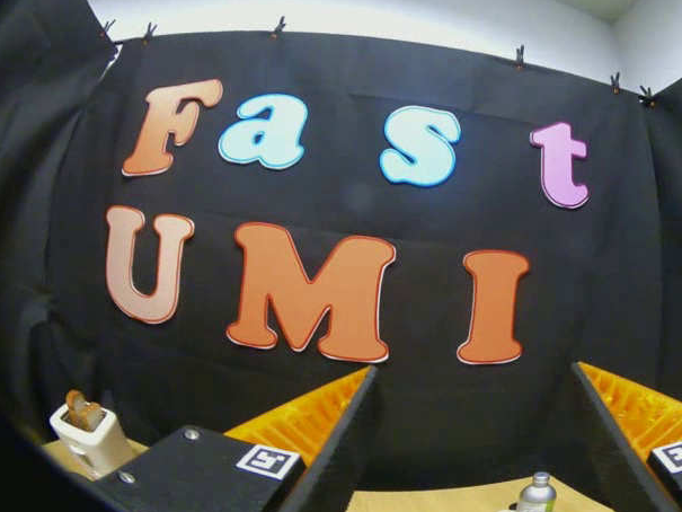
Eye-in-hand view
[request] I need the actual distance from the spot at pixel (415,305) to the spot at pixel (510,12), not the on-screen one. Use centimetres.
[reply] approx 169.2 cm
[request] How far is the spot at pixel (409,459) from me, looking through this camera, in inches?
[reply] 27.5 in.
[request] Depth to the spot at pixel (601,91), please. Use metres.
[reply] Its depth is about 0.905 m.
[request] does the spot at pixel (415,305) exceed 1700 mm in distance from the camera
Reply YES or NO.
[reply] NO
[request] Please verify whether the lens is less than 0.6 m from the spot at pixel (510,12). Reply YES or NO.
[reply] NO
